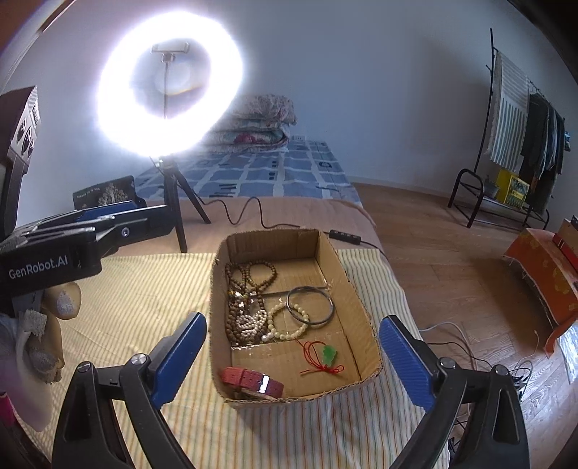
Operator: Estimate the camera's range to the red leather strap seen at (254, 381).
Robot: 0.178 metres
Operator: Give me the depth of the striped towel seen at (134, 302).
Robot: 0.302 metres
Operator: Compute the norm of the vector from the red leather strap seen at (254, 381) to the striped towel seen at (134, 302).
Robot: 0.263 metres
